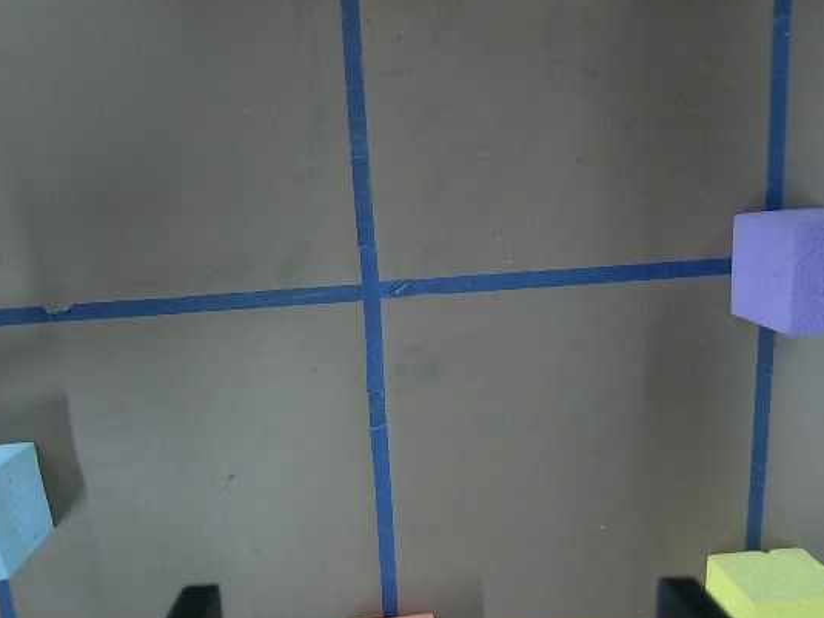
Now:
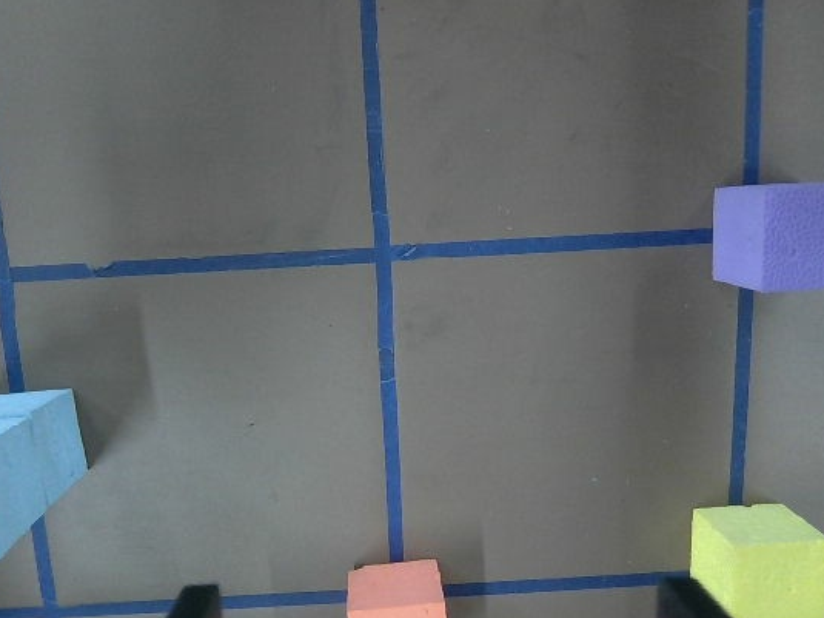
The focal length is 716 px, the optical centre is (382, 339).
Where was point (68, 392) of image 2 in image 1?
[30, 445]
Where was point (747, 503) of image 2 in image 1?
[766, 548]
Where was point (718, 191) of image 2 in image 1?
[738, 218]
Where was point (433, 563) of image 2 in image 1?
[430, 617]
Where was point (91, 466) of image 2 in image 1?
[57, 524]
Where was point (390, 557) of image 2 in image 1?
[384, 612]
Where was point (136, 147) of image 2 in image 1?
[94, 178]
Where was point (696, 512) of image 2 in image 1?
[711, 559]
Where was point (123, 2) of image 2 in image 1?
[75, 15]
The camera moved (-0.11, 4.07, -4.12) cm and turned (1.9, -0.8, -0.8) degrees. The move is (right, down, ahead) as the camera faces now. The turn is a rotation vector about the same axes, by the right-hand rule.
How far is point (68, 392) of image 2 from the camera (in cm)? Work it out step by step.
Same point in image 1: (30, 445)
Lens distortion: small
Without the rotation = (30, 445) rotated by (-1.9, 0.8, 0.8) degrees = (39, 464)
Shift in y = 464 - 392 = 72 px
Pixels from centre = 464 - 339 = 125 px
Depth = (focal length · move down - pixels from centre · move ahead) / shift = (716 · 4.07 - 125 · (-4.12)) / 72 = (2914.12 - (-515)) / 72 = 3429.12 / 72 = 47.6 cm
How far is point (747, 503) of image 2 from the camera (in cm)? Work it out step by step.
Same point in image 1: (766, 548)
Lens distortion: small
Without the rotation = (766, 548) rotated by (-1.9, 0.8, 0.8) degrees = (780, 581)
Shift in y = 581 - 503 = 78 px
Pixels from centre = 581 - 339 = 242 px
Depth = (focal length · move down - pixels from centre · move ahead) / shift = (716 · 4.07 - 242 · (-4.12)) / 78 = (2914.12 - (-997.04)) / 78 = 3911.16 / 78 = 50.1 cm
